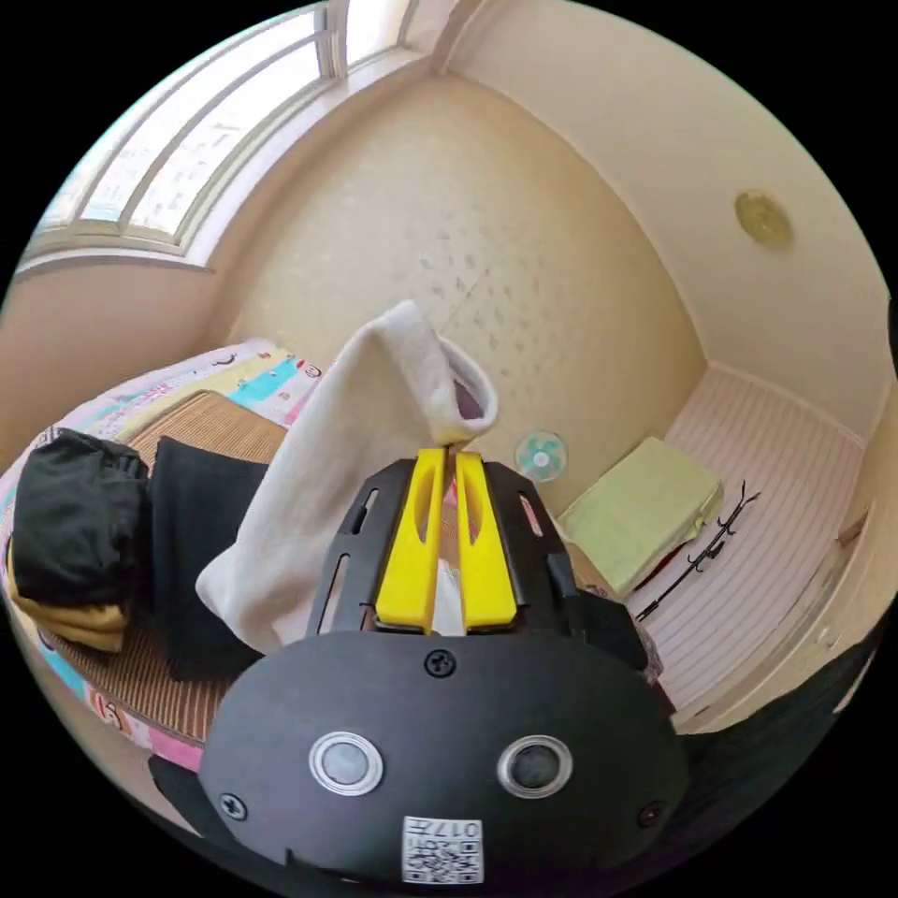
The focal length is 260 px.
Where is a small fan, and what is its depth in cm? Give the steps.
Pixel: (541, 456)
Edge pixels: (515, 456), (567, 456)
Size in the image = 567 - 515 = 52 px
Physical size ≈ 34.9 cm
Distance = focal length × physical size / size in the image = 260 × 34.9 / 52 = 174.5 cm
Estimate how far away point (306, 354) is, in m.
1.263
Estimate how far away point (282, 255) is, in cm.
95.8
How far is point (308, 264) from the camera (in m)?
1.024
